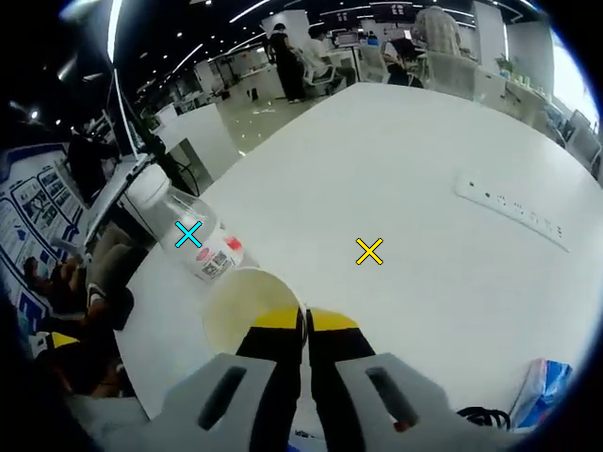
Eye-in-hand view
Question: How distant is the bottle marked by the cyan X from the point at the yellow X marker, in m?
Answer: 0.188 m.

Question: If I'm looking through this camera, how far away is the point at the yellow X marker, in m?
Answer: 0.221 m.

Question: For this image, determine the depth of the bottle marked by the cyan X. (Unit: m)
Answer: 0.134 m.

